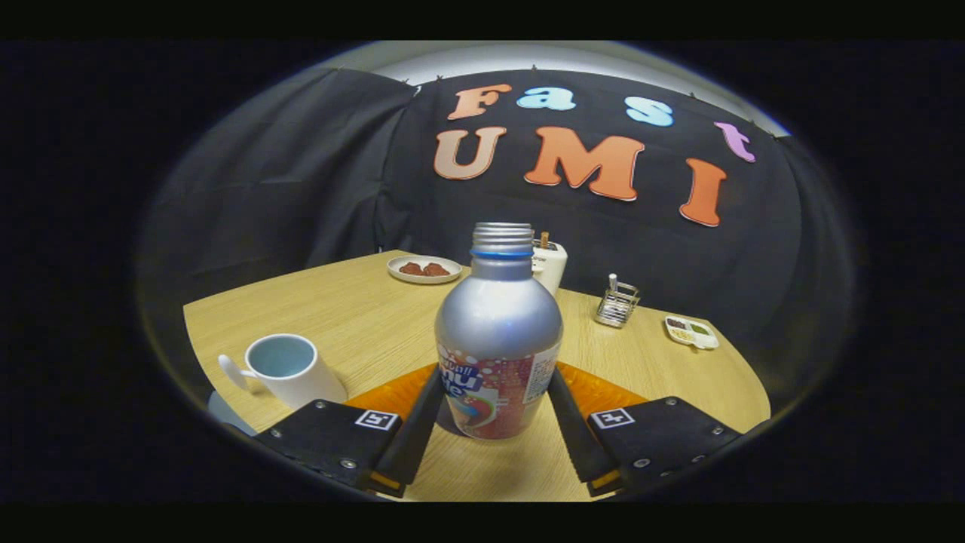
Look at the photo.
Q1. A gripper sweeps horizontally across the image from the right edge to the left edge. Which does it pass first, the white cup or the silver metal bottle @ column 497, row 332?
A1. the silver metal bottle

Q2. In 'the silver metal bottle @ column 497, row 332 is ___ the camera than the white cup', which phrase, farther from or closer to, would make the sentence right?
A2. closer to

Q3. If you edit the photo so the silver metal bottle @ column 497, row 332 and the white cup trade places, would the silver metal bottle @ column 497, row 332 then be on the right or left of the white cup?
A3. left

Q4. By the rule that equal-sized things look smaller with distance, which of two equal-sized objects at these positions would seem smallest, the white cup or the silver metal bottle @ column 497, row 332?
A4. the white cup

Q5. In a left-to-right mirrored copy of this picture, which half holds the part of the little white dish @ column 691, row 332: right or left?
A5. left

